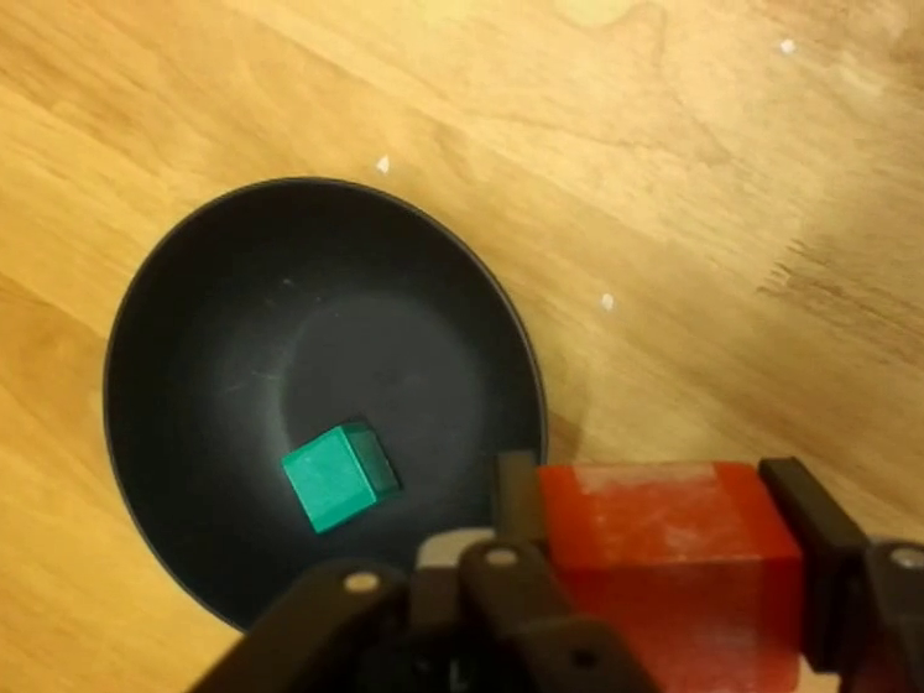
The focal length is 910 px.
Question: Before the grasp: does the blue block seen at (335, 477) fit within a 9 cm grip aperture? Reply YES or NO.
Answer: YES

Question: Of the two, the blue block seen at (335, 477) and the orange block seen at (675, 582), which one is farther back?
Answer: the blue block

